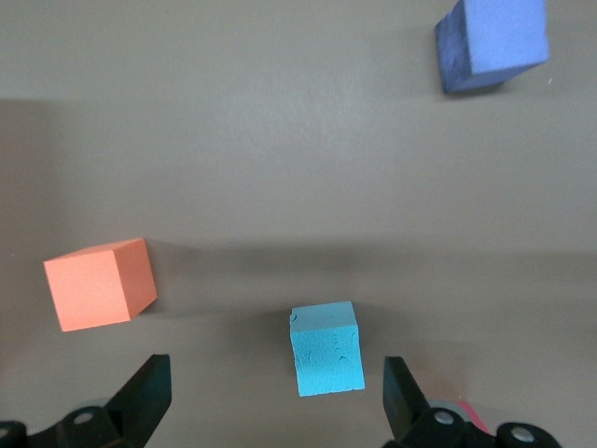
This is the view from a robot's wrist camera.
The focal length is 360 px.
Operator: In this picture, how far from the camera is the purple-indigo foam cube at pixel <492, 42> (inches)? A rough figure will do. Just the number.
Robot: 11
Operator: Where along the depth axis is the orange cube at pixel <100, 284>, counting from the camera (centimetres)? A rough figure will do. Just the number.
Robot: 30
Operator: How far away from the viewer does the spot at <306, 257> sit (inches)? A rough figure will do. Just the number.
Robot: 14
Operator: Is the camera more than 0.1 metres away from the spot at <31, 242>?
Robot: Yes
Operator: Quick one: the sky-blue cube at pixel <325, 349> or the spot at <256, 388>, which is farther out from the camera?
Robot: spot at <256, 388>
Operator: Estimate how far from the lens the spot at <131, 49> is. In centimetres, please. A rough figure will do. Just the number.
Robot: 33
